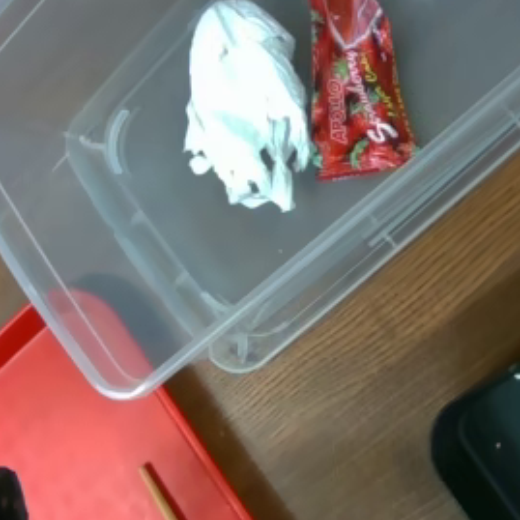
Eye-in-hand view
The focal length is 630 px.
How long is the white tissue near (x=246, y=97) at its longest point?
=> About 10.1 cm.
need width of the white tissue near (x=246, y=97)
=> About 6.1 cm.
Where along the depth axis is the red wrapper near (x=362, y=130), counting from the camera?
=> About 31.1 cm.
